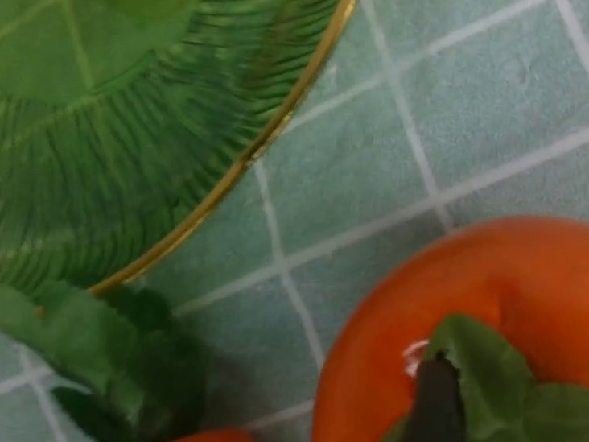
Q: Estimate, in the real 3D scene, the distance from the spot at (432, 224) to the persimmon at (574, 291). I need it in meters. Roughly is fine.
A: approximately 0.07 meters
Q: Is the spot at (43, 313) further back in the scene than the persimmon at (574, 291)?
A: yep
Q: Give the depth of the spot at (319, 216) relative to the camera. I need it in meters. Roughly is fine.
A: approximately 0.21 meters
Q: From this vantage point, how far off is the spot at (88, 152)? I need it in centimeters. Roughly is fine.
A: approximately 24 centimeters
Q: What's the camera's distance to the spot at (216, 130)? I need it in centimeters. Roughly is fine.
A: approximately 22 centimeters
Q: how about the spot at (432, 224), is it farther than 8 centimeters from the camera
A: yep
